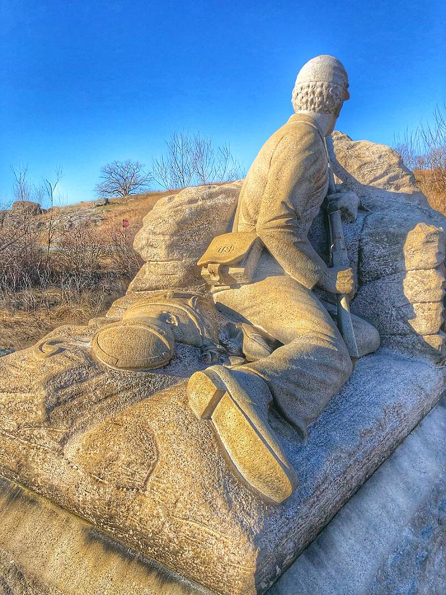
What size is the soldier's shoe near column 243, row 428 along its longest edge? Roughly is fine.

About 0.3 meters

Is the soldier's shoe near column 243, row 428 more than 0.19 meters in width? (Y/N)

N

Which sits in front relative to the camera, the soldier's shoe near column 243, row 428 or the stone statue of a soldier near column 283, row 293?

The soldier's shoe

In the actual world, the soldier's shoe near column 243, row 428 is how far from the stone statue of a soldier near column 283, row 293? Roughly is fine.

About 0.6 meters

